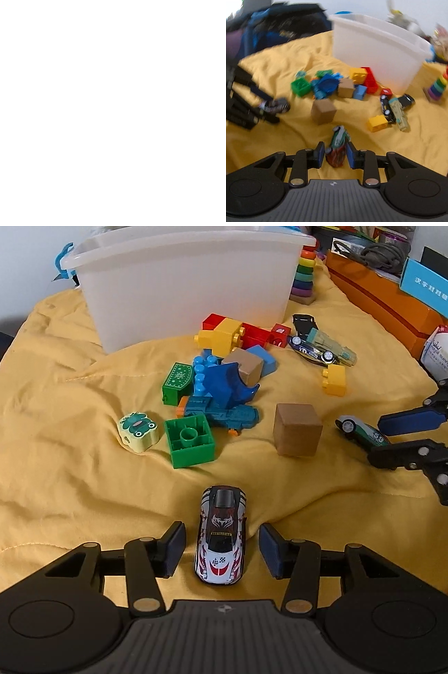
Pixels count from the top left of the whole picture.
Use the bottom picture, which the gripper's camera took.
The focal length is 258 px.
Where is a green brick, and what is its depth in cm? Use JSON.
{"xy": [189, 441], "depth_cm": 16.5}
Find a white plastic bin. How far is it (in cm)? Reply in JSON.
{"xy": [188, 285], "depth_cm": 20.4}
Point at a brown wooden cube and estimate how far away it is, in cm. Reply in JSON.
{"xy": [297, 429], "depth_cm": 16.3}
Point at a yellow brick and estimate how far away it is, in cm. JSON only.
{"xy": [334, 381], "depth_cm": 21.1}
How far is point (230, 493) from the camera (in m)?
0.149
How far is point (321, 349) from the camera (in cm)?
22.9
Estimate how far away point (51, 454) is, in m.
0.174
